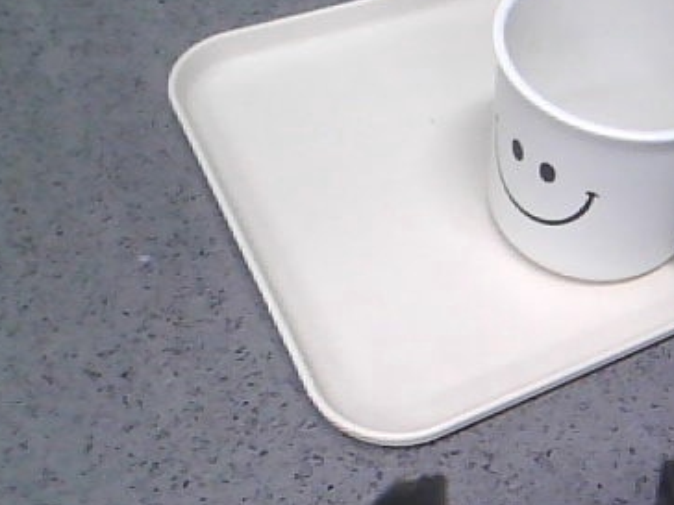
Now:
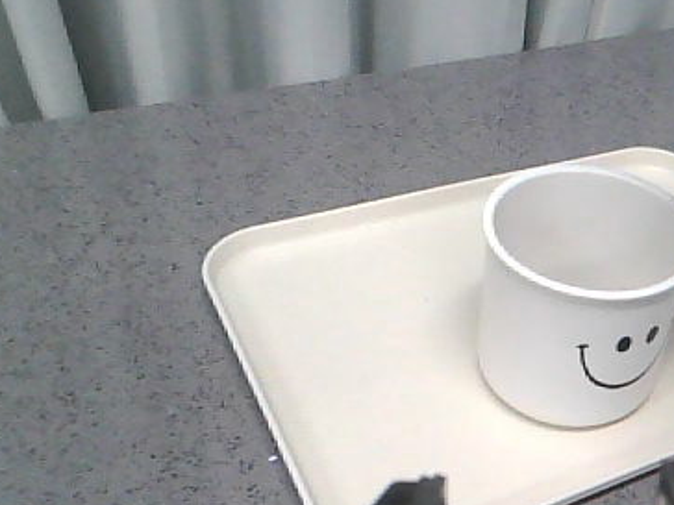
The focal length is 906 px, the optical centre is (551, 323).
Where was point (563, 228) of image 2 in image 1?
[590, 37]
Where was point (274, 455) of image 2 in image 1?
[264, 312]
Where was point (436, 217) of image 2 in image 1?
[439, 17]
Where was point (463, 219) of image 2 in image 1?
[473, 18]
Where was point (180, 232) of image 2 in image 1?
[140, 38]
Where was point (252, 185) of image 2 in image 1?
out of view
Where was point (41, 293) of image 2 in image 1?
out of view
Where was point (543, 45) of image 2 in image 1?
out of view
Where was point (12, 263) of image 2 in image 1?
out of view
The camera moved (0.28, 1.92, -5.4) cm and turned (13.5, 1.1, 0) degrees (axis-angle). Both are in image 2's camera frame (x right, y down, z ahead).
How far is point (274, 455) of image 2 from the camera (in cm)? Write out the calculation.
Same point in image 1: (264, 312)
Lens distortion: small
With the camera's turn undone = (264, 312) rotated by (-13.5, -1.1, 0) degrees = (237, 530)
Shift in y = 530 − 455 = 75 px
Pixels from centre = 530 − 323 = 207 px
Depth = (focal length × move down − pixels from centre × move ahead) / shift = (906 × 1.92 − 207 × (-5.4)) / 75 = (1739.52 − (-1117.8)) / 75 = 2857.32 / 75 = 38.1 cm
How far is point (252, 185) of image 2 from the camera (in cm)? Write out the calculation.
Same point in image 1: out of view, so can't triangulate
Depth by eye ≈ 52.1 cm
